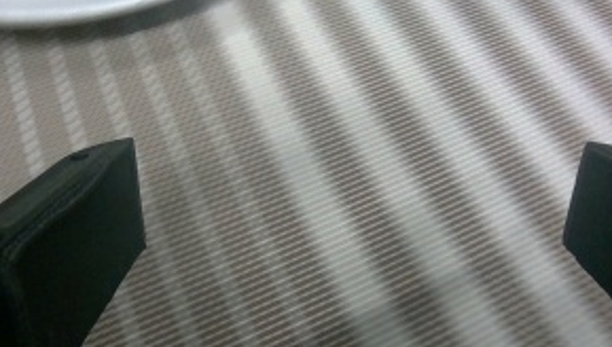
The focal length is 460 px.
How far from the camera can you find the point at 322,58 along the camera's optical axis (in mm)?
148

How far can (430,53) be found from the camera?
15.0 cm

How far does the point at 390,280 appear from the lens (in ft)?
0.398

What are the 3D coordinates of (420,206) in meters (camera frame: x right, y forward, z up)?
(0.032, 0.129, -0.009)

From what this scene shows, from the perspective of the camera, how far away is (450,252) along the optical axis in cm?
12.4

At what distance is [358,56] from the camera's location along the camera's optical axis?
14.9 cm

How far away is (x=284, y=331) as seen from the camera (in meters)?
0.116

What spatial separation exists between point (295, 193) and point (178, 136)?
39mm

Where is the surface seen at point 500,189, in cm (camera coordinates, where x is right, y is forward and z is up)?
(5.6, 13.2, -0.4)

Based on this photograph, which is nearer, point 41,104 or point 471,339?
point 471,339

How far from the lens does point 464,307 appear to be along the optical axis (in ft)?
0.390

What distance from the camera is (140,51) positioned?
0.148m

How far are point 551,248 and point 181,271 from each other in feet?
0.326

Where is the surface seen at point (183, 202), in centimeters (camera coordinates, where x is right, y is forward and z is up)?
(-3.4, 12.8, -0.8)

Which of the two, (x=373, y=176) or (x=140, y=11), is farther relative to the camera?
(x=140, y=11)

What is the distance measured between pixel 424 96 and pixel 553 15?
0.061m

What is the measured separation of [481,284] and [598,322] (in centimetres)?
3.0

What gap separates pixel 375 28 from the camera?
6.04 inches

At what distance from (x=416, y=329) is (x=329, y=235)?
32 millimetres

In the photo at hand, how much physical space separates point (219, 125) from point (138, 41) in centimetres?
4.3
